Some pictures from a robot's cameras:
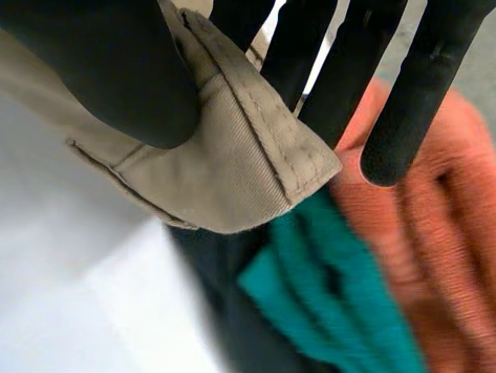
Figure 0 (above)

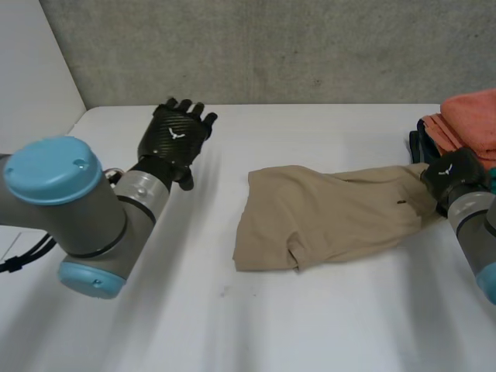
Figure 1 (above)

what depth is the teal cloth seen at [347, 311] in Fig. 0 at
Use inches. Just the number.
8.8
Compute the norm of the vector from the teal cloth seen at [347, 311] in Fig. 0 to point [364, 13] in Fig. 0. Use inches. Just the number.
6.1
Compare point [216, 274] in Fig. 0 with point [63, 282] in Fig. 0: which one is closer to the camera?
point [63, 282] in Fig. 0
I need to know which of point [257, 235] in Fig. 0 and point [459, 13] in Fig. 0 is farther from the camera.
point [257, 235] in Fig. 0
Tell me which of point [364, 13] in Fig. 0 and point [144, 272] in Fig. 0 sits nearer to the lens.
point [364, 13] in Fig. 0
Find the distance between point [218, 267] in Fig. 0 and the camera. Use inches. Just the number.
9.8
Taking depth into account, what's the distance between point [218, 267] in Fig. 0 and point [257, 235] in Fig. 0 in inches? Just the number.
1.2
